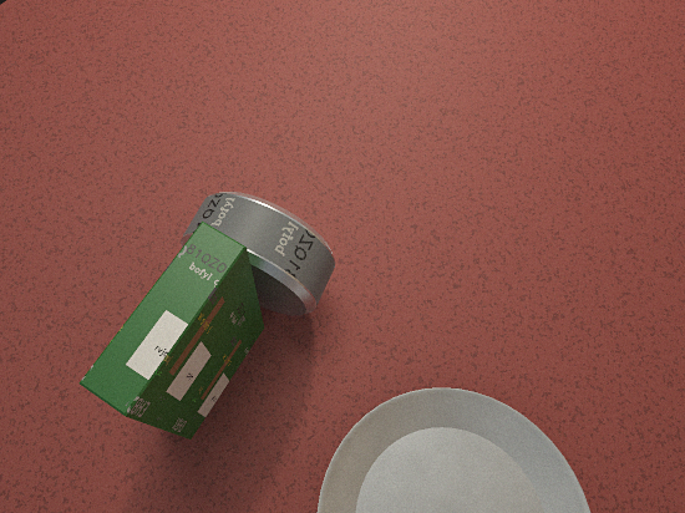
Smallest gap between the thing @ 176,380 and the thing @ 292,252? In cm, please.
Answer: 0.8
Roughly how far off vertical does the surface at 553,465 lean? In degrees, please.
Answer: 65
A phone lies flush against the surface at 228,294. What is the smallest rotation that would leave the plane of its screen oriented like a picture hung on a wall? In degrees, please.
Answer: 0
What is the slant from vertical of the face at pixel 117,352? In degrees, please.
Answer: 90
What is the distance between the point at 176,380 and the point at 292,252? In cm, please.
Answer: 8.7
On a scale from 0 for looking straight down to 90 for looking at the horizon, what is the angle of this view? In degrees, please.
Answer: 22
